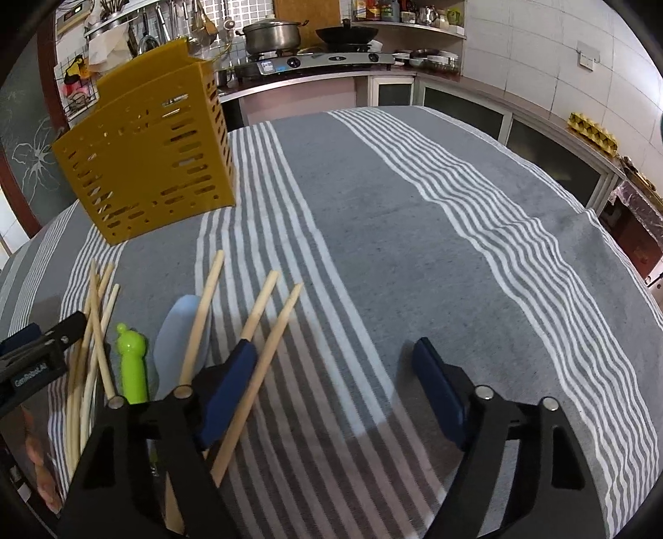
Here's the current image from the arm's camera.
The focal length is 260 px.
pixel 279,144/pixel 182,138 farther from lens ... pixel 279,144
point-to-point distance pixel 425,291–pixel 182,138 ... 20.1 cm
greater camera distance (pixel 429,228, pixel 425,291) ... pixel 429,228
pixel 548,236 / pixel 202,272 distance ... 26.7 cm
